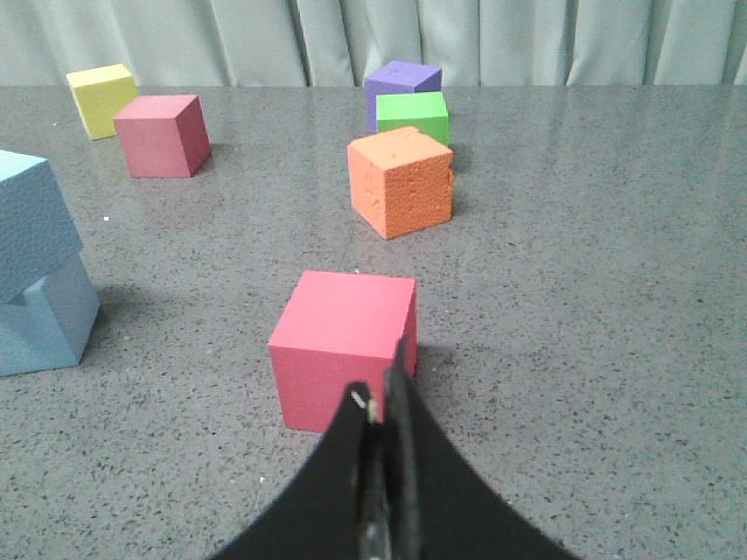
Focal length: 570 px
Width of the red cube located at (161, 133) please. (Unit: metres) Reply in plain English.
The breadth of the red cube located at (161, 133) is about 0.082 metres.
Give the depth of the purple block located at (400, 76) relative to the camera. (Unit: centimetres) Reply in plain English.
The purple block located at (400, 76) is at a depth of 58.4 centimetres.
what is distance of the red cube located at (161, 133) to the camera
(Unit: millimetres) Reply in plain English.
The estimated depth of the red cube located at (161, 133) from the camera is 530 millimetres.
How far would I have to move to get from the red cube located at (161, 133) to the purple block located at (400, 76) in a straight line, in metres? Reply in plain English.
From the red cube located at (161, 133) to the purple block located at (400, 76) it is 0.239 metres.
